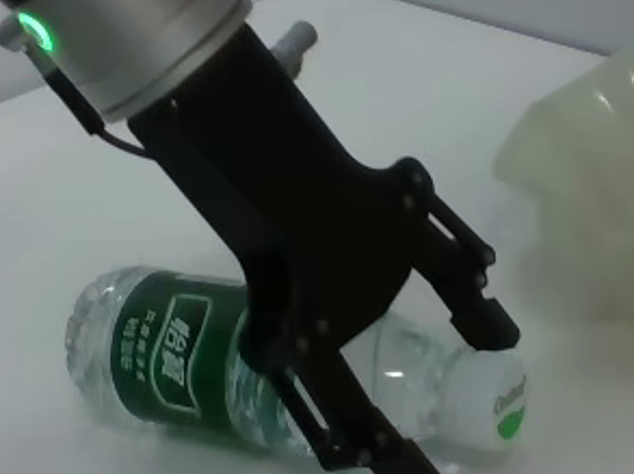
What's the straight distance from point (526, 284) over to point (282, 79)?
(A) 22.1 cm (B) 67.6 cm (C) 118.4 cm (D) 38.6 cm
A

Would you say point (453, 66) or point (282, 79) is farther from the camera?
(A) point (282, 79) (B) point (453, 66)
B

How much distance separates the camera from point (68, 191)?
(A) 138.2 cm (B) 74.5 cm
B

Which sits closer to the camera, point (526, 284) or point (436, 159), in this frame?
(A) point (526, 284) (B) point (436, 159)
A

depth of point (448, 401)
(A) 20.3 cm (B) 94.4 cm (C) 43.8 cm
C

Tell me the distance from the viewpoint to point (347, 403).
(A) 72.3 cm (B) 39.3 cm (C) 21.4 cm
B

